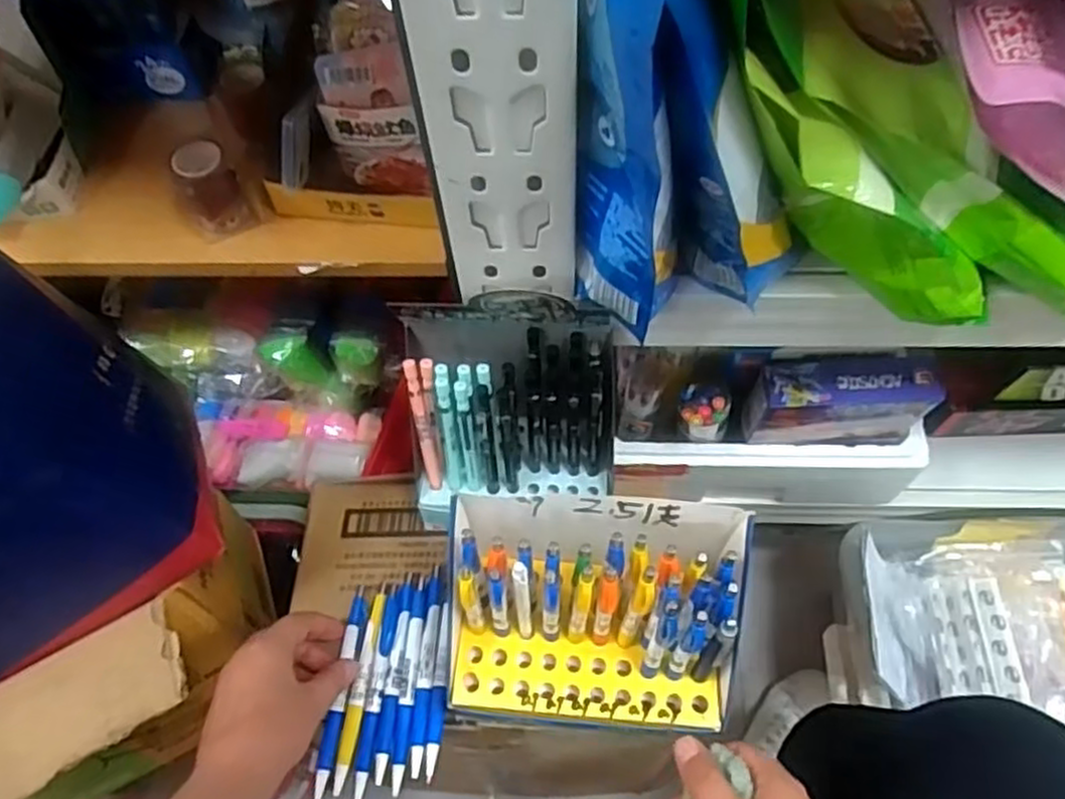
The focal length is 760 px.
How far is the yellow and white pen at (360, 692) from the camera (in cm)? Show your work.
Edges: (378, 591), (337, 795)
Actual span across the line of sight ≈ 14.8 cm
Span in pixels = √((378 - 337)² + (795 - 591)²) = 208 px
Depth = focal length × actual span / span in pixels = 760 × 14.8 / 208 = 54.1 cm
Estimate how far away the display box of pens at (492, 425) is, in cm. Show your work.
Edges: (446, 305), (446, 529)
Actual span across the line of sight ≈ 15.9 cm
Span in pixels = 529 - 305 = 224 px
Depth = focal length × actual span / span in pixels = 760 × 15.9 / 224 = 53.9 cm
